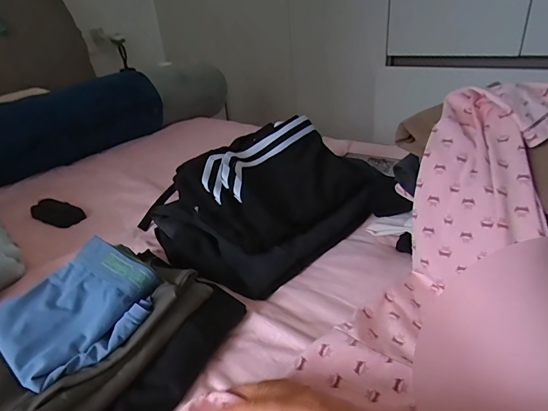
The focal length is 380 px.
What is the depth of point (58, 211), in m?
0.698
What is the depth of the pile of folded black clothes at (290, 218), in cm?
57.7
